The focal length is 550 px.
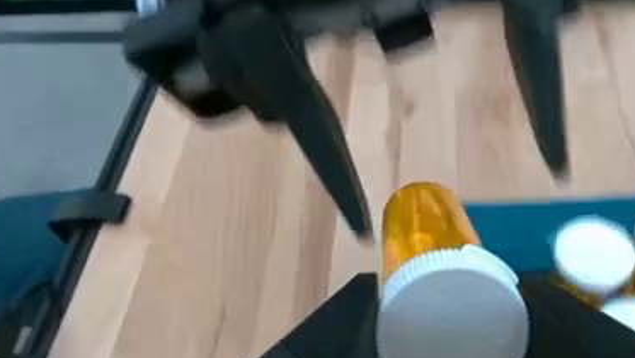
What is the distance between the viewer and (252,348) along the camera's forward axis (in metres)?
0.36

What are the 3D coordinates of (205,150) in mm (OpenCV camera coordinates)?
(-93, -23, 486)

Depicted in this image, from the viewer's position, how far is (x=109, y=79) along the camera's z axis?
1.93 meters

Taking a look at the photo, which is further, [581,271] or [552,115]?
[581,271]

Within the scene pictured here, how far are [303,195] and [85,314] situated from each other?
0.573 ft

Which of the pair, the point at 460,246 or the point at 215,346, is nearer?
the point at 460,246

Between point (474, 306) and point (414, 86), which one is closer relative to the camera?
point (474, 306)

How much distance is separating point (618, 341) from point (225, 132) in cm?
44.7

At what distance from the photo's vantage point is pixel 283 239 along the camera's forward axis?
415 millimetres

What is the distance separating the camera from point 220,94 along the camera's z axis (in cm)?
21.9

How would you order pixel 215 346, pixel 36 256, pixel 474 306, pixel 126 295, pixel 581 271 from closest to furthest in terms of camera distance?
pixel 474 306
pixel 581 271
pixel 215 346
pixel 126 295
pixel 36 256

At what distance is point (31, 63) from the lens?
204.2cm

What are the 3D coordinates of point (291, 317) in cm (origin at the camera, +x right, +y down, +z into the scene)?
(-1.6, 9.4, 37.4)

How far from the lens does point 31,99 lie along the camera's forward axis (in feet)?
6.29

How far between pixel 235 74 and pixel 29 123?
6.145 ft

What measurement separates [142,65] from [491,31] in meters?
0.42

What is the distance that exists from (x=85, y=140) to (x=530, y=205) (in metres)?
1.65

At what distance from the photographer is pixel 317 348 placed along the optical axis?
72 mm

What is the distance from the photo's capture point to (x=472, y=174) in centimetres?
42.5

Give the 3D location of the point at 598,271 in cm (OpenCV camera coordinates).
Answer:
(15.5, 5.1, 28.6)

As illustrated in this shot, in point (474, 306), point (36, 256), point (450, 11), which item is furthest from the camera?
point (450, 11)

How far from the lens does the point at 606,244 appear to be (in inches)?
11.59

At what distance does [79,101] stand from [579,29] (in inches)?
66.83
